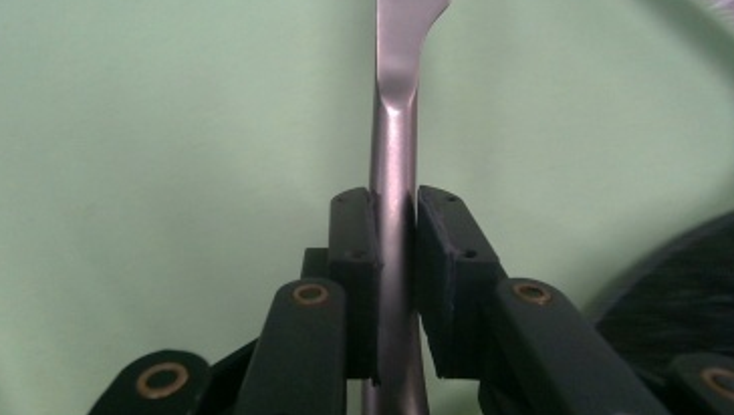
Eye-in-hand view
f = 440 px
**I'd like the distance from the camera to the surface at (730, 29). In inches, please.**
5.5

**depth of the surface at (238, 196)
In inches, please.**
5.9

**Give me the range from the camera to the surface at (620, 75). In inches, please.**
5.9

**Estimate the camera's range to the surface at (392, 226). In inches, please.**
3.9

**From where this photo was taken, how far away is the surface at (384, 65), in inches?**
4.0

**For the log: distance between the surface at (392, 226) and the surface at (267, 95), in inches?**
3.4

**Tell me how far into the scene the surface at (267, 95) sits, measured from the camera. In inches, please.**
6.2

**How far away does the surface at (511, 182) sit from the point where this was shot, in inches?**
5.7

